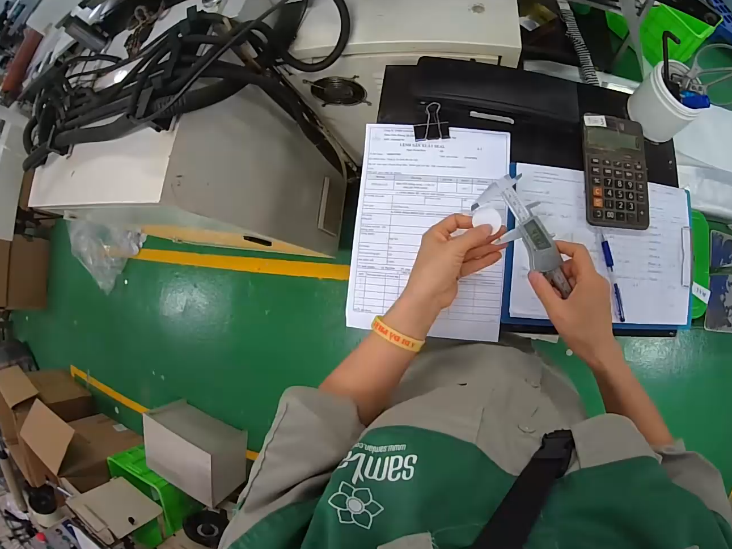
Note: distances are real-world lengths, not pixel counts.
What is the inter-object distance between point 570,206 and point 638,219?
11.0 cm

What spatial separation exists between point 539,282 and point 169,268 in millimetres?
1749

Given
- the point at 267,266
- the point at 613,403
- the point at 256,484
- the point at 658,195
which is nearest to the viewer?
the point at 256,484

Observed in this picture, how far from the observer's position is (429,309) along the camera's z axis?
341mm

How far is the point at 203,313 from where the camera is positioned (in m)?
1.507

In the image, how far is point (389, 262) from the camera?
477 millimetres

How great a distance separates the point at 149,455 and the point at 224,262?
0.987 m

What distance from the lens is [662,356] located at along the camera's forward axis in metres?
1.015

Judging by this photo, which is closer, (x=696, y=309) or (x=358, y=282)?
(x=358, y=282)

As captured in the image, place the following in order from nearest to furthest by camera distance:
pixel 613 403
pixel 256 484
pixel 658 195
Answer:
1. pixel 256 484
2. pixel 613 403
3. pixel 658 195

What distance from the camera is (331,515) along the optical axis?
164mm

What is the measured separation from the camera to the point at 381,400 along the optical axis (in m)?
0.347

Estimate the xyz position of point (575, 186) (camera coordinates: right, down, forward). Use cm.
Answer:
(29.3, -12.5, 41.9)

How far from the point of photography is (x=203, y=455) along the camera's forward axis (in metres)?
1.062

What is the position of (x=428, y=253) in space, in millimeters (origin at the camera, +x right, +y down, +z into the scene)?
(64, -21, 354)

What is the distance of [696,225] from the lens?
0.644m

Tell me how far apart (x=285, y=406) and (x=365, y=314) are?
0.646ft

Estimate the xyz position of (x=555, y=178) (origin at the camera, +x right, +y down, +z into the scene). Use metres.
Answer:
(0.264, -0.136, 0.428)

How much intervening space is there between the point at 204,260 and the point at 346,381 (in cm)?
136.0

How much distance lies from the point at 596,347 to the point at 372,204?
34.1 cm

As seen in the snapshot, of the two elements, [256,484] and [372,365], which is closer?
[256,484]

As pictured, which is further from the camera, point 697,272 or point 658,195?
point 697,272

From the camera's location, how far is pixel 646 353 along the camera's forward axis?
103.8cm
